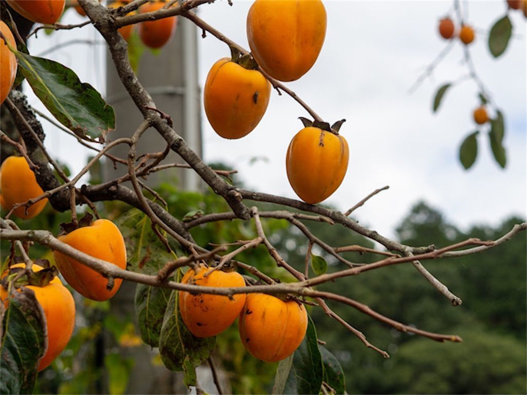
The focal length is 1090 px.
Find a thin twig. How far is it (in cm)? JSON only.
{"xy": [365, 200], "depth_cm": 105.3}
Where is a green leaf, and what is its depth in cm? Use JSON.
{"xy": [68, 97], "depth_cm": 96.5}
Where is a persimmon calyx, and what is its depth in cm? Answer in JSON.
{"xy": [322, 125], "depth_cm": 101.6}
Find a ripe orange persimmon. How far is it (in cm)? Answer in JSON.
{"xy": [235, 99], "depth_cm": 99.2}
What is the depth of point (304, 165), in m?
0.998
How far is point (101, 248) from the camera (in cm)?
92.8
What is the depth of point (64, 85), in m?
0.966
